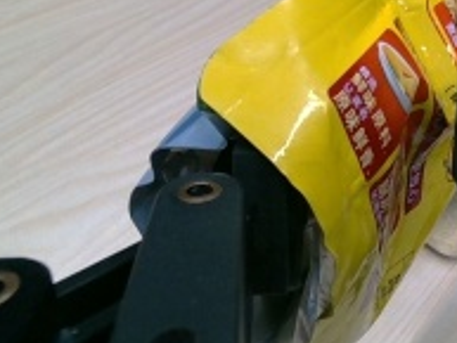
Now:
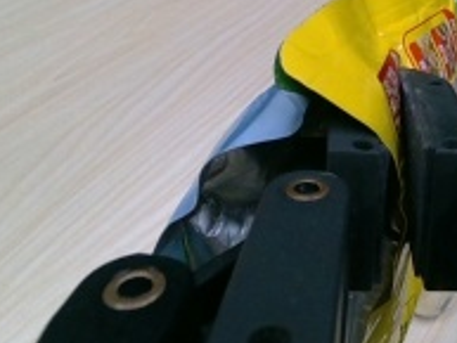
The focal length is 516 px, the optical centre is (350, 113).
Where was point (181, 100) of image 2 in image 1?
[214, 24]
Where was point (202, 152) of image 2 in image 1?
hidden
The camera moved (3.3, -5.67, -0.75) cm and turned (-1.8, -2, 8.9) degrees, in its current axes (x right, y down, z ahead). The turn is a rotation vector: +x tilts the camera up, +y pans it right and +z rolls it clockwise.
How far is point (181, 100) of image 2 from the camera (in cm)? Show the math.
Same point in image 1: (214, 24)
Lens distortion: small
With the camera's turn undone = (214, 24) rotated by (1.8, 2, -8.9) degrees = (219, 29)
Parallax in y = 29 − 100 = -71 px
Pixels from centre = 29 − 113 = -84 px
Depth = (focal length × move down − pixels from centre × move ahead) / parallax = (516 × (-5.67) − (-84) × (-0.75)) / (-71) = (-2925.72 − 63) / (-71) = -2988.72 / (-71) = 42.1 cm
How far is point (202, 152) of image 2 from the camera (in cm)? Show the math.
Same point in image 1: hidden, so can't triangulate
Depth by eye ≈ 38.0 cm
